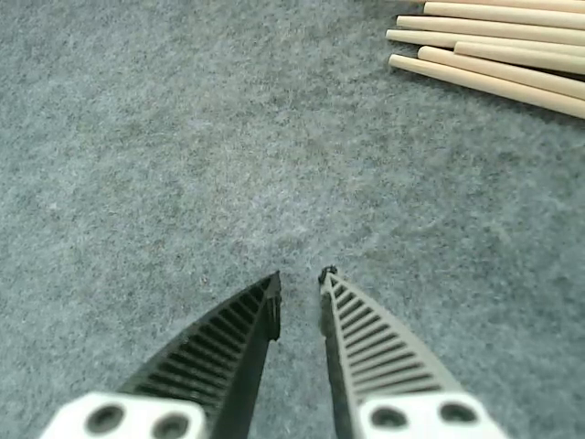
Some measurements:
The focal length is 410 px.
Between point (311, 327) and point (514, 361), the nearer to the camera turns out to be point (514, 361).
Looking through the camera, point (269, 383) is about 15.5 centimeters away.
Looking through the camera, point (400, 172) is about 16.4 centimeters away.
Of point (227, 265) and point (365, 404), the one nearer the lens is point (365, 404).
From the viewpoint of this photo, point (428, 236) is 15.3 centimeters away.
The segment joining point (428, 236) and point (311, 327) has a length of 5.6 centimeters.
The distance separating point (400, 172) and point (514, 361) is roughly 7.6 centimeters.
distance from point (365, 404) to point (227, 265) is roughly 11.1 centimeters
